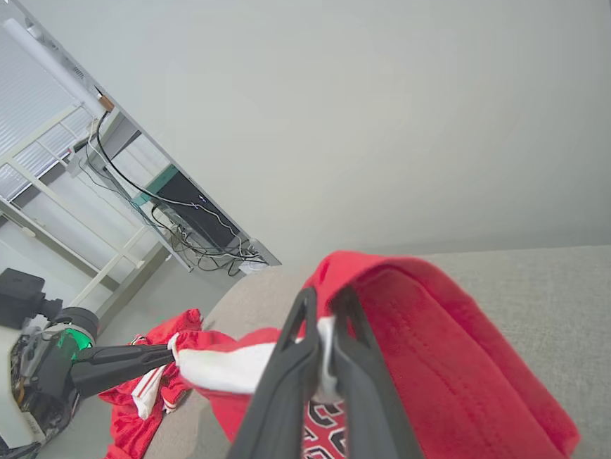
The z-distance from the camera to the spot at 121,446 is 461 mm.
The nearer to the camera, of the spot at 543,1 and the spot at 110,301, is the spot at 543,1.
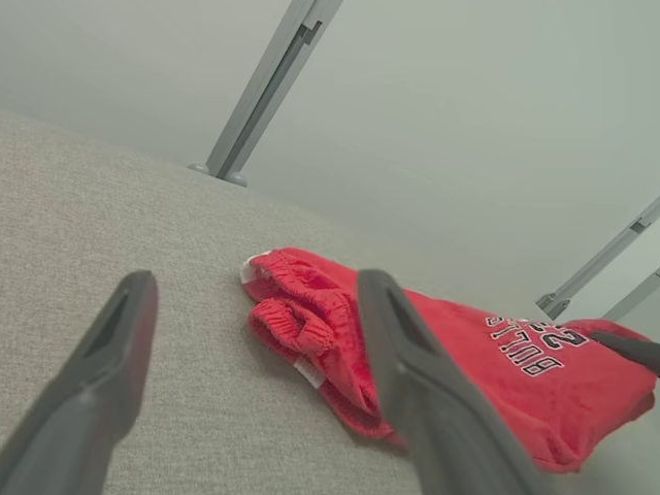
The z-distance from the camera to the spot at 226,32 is 653 mm.
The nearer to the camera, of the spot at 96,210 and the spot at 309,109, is the spot at 96,210.
